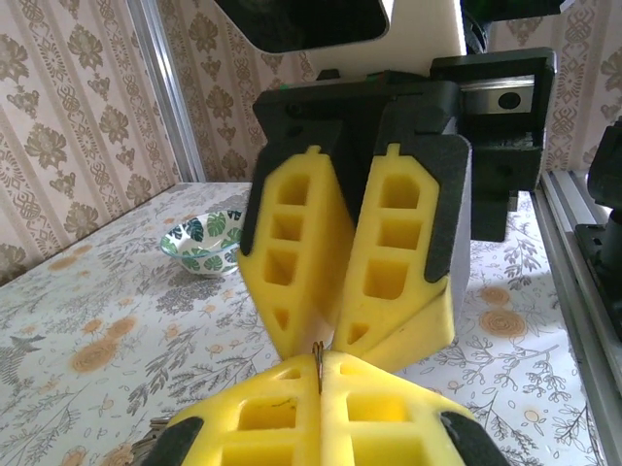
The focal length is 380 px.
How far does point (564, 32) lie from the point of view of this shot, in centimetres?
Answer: 53.2
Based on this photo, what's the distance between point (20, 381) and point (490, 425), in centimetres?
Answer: 42.0
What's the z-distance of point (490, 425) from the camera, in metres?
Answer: 0.261
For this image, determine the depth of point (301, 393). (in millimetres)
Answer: 72
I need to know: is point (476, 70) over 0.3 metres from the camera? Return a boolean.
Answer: False
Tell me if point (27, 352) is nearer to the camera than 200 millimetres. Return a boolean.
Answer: False
